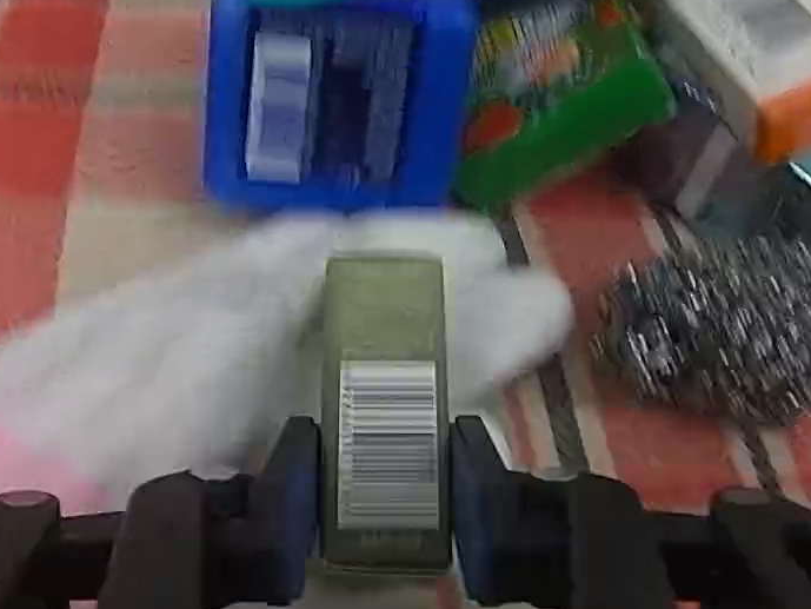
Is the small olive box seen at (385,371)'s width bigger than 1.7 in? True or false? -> false
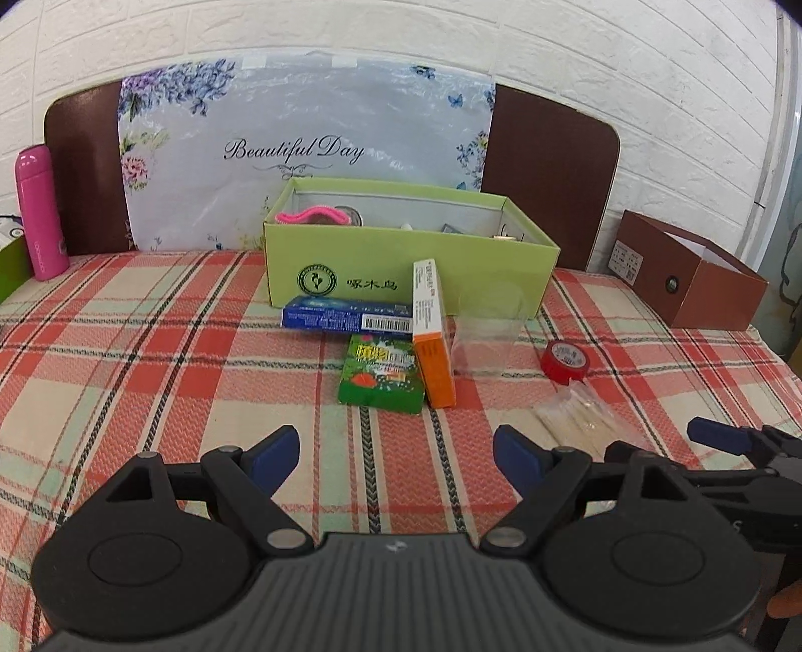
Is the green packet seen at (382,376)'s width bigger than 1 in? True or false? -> true
